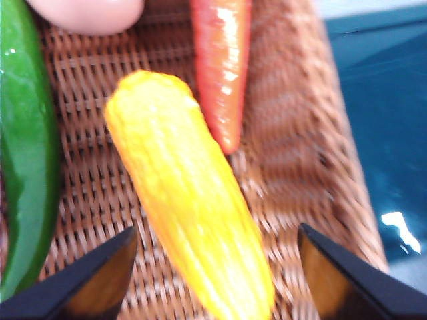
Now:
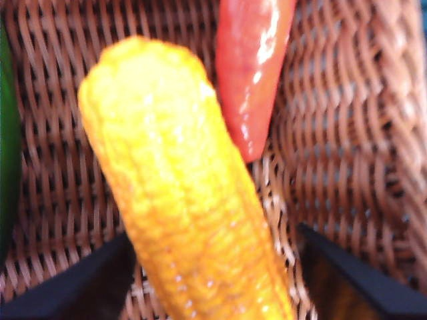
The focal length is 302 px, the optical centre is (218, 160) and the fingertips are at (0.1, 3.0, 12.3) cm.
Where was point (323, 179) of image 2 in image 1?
[281, 163]
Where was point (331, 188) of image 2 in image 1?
[287, 168]
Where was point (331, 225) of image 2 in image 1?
[290, 195]
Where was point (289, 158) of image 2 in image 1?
[259, 151]
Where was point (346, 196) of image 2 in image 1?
[297, 172]
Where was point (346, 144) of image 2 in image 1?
[293, 134]
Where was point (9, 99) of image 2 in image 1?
[51, 116]
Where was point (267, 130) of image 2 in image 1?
[240, 130]
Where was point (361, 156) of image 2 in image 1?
[303, 142]
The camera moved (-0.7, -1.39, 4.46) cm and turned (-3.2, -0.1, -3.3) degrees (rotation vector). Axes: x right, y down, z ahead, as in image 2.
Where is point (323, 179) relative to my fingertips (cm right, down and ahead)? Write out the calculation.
Match in image 1: (281, 163)
Lens distortion: small
Corrected for the turn = (281, 163) rotated by (3.2, 0.1, 3.3) degrees = (282, 150)
Disparity in x = 282 − 323 = -41 px
Pixels from centre = 282 − 218 = 64 px
Depth = (focal length × move right − pixels from centre × move ahead) ÷ disparity = (302 × (-0.7) − 64 × 4.46) ÷ (-41) = (-211.4 − 285.44) ÷ (-41) = -496.84 ÷ (-41) = 12.1 cm
Right of the camera = (x − centre x) × depth ÷ focal length = (323 − 218) × 12.1 ÷ 302 = 4.2 cm
Down from the camera = (y − centre y) × depth ÷ focal length = (179 − 160) × 12.1 ÷ 302 = 0.8 cm
From the fingertips = (right, down, depth) − fingertips = (4.2, 0.8, 12.1) − (0.1, 3.0, 12.3) = (4.1, -2.2, -0.2) cm
Between the fingers? no
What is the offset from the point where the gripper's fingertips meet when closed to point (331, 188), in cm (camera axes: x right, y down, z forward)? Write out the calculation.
Match in image 1: (287, 168)
Lens distortion: small
Corrected for the turn = (287, 168) rotated by (3.2, 0.1, 3.3) degrees = (287, 155)
Disparity in x = 287 − 331 = -44 px
Pixels from centre = 287 − 218 = 69 px
Depth = (focal length × move right − pixels from centre × move ahead) ÷ disparity = (302 × (-0.7) − 69 × 4.46) ÷ (-44) = (-211.4 − 307.74) ÷ (-44) = -519.14 ÷ (-44) = 11.8 cm
Right of the camera = (x − centre x) × depth ÷ focal length = (331 − 218) × 11.8 ÷ 302 = 4.4 cm
Down from the camera = (y − centre y) × depth ÷ focal length = (188 − 160) × 11.8 ÷ 302 = 1.1 cm
From the fingertips = (right, down, depth) − fingertips = (4.4, 1.1, 11.8) − (0.1, 3.0, 12.3) = (4.3, -1.9, -0.5) cm
Between the fingers? no
